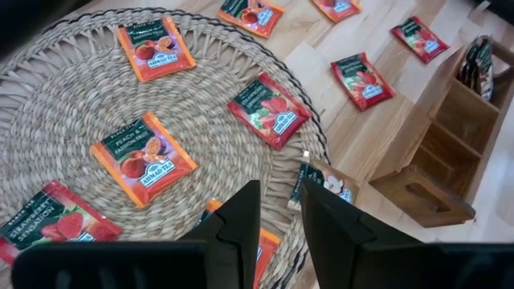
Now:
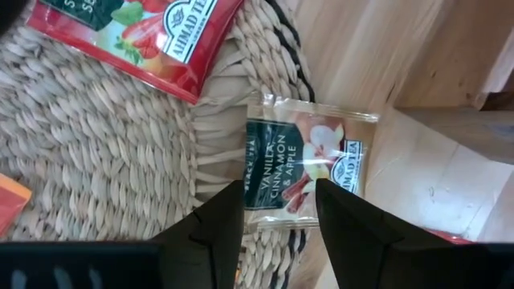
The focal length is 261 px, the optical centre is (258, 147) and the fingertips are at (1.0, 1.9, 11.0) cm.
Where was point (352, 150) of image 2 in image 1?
[346, 193]
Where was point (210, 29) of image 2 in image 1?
[292, 125]
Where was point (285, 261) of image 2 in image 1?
[305, 246]
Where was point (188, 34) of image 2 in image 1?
[283, 124]
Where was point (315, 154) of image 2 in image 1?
[329, 187]
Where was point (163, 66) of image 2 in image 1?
[270, 133]
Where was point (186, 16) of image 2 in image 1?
[284, 118]
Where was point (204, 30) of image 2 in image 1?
[290, 125]
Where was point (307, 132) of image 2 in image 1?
[326, 176]
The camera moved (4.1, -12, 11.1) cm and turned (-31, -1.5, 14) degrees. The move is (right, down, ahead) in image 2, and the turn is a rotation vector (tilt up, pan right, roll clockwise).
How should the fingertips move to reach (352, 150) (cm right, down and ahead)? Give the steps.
Same point in image 1: (346, 193)
Lens distortion: small
Without the rotation = (346, 193) rotated by (31, 1.5, -14) degrees = (352, 21)
Disparity in y = 21 - 150 = -129 px
Pixels from centre = 21 - 147 = -126 px
Depth = (focal length × move down - pixels from centre × move ahead) / disparity = (261 × (-12) - (-126) × 11.1) / (-129) = (-3132 - (-1398.6)) / (-129) = -1733.4 / (-129) = 13.4 cm
Right of the camera = (x - centre x) × depth / focal length = (352 - 258) × 13.4 / 261 = 4.8 cm
Down from the camera = (y - centre y) × depth / focal length = (150 - 147) × 13.4 / 261 = 0.2 cm
Offset = (right, down, depth) - fingertips = (4.8, 0.2, 13.4) - (1.0, 1.9, 11.0) = (3.8, -1.7, 2.4) cm
Between the fingers? no
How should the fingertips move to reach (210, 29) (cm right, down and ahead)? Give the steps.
Same point in image 1: (292, 125)
Lens distortion: small
Without the rotation = (292, 125) rotated by (31, 1.5, -14) degrees = (280, -52)
Disparity in y = -52 - 29 = -81 px
Pixels from centre = -52 - 147 = -199 px
Depth = (focal length × move down - pixels from centre × move ahead) / disparity = (261 × (-12) - (-199) × 11.1) / (-81) = (-3132 - (-2208.9)) / (-81) = -923.1 / (-81) = 11.4 cm
Right of the camera = (x - centre x) × depth / focal length = (210 - 258) × 11.4 / 261 = -2.1 cm
Down from the camera = (y - centre y) × depth / focal length = (29 - 147) × 11.4 / 261 = -5.2 cm
Offset = (right, down, depth) - fingertips = (-2.1, -5.2, 11.4) - (1.0, 1.9, 11.0) = (-3.1, -7.1, 0.4) cm
Between the fingers? no
